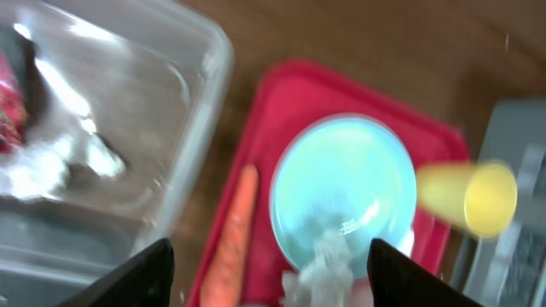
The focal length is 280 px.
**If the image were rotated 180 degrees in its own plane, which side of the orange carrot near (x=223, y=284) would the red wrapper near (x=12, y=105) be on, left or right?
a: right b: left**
a

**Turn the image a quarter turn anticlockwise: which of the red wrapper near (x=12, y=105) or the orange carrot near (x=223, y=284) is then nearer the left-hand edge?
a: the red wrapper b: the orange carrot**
a

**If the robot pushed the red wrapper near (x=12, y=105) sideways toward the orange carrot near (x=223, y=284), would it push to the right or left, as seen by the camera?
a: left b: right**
b

